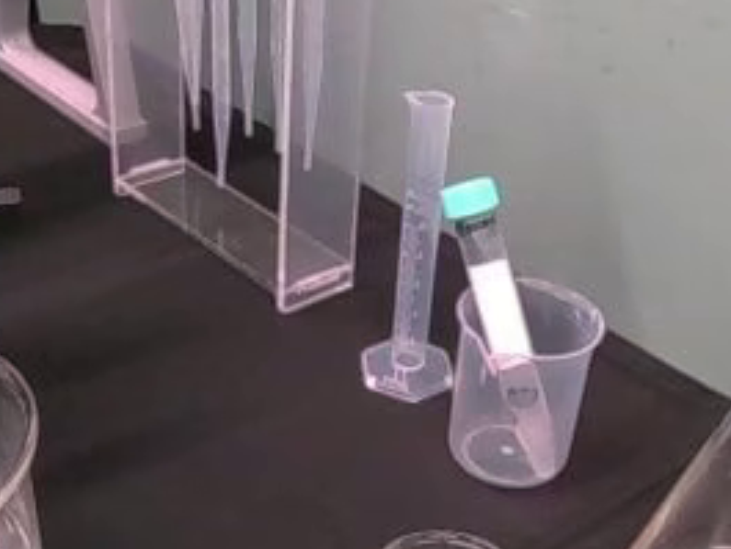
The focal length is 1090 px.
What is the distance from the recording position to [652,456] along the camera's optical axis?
0.453m

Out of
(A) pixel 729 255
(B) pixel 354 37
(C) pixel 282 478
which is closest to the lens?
(C) pixel 282 478

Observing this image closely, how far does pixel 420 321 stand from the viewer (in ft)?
1.554

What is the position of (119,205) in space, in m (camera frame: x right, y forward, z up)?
(-0.138, 0.611, 0.039)

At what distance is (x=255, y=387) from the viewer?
0.478 meters

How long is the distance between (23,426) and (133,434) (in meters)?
0.183

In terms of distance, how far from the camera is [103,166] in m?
0.650

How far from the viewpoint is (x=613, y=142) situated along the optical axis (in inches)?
32.91

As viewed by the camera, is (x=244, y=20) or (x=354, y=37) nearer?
(x=354, y=37)

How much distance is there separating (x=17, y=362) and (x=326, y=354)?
0.138m

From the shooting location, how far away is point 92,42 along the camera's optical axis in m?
0.652

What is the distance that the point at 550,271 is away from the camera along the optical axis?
928mm

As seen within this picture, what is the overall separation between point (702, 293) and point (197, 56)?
431 millimetres

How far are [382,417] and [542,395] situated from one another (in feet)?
0.273

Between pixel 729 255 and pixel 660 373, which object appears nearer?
pixel 660 373

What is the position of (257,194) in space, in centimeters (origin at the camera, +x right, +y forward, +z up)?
(-6.1, 62.1, 4.6)

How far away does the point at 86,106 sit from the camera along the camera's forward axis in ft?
2.298

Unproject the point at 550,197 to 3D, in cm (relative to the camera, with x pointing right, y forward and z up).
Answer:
(15.3, 90.4, 6.4)

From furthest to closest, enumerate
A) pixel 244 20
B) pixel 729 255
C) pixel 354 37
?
pixel 729 255, pixel 244 20, pixel 354 37

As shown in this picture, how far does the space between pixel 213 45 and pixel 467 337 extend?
0.229 m

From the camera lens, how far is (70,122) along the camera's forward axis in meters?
0.697

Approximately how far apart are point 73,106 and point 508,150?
383mm
